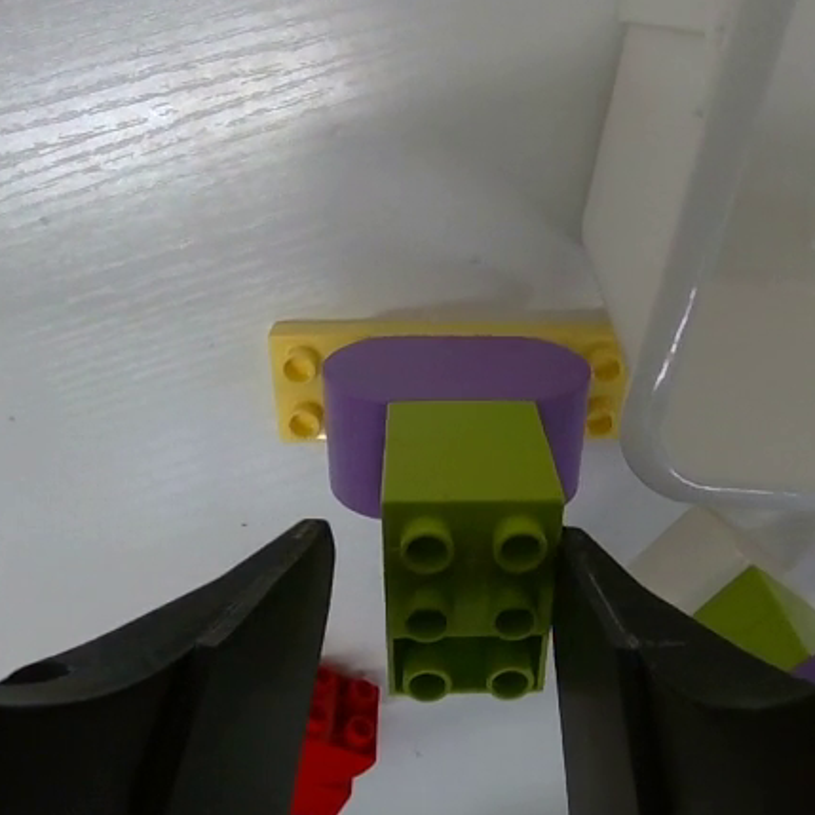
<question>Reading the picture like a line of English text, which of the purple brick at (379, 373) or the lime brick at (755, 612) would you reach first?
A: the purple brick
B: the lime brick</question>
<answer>A</answer>
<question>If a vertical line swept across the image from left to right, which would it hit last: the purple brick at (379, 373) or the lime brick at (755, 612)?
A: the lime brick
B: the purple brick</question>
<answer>A</answer>
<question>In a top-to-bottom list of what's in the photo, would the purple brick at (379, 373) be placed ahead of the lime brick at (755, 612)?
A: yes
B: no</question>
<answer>A</answer>
